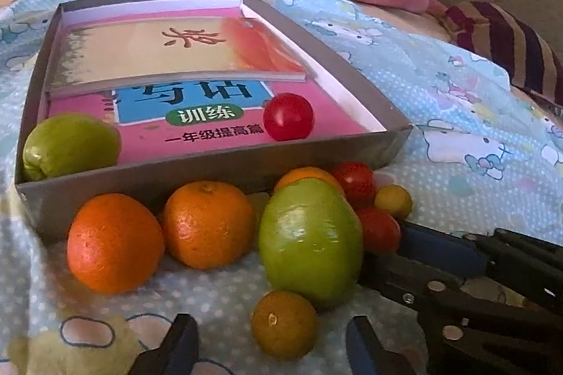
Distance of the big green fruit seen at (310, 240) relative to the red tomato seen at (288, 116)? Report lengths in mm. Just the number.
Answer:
92
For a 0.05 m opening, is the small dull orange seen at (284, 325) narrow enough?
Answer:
Yes
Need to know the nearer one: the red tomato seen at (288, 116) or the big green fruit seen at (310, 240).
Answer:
big green fruit
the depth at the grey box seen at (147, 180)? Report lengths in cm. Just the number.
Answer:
13
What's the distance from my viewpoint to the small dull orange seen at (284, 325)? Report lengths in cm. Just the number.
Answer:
11
